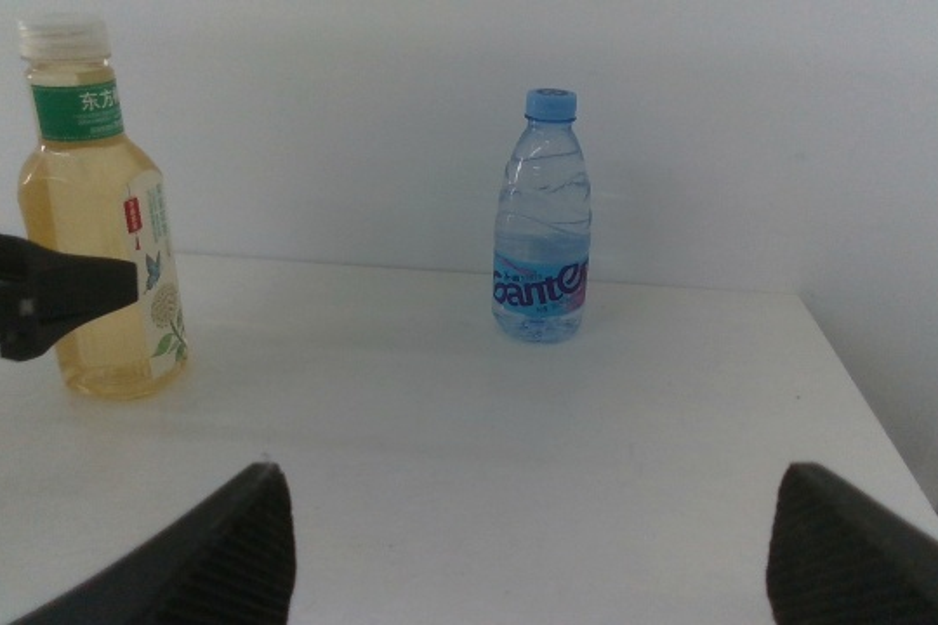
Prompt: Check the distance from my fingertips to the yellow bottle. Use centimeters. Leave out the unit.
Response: 35.7

